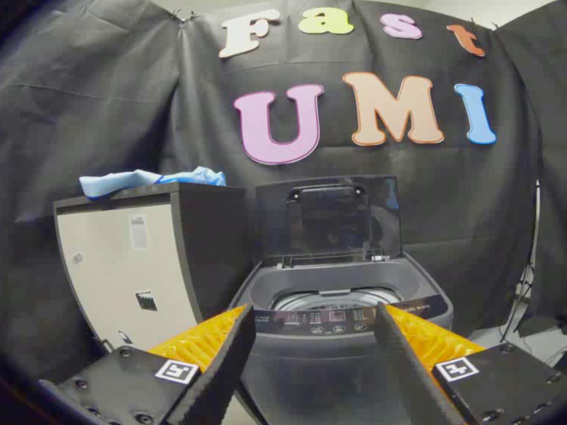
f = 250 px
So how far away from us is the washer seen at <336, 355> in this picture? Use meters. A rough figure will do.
0.27 m

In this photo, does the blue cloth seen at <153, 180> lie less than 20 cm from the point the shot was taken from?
No

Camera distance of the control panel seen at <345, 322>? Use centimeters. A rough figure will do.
31 cm

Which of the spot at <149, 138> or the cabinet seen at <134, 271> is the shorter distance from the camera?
The cabinet seen at <134, 271>

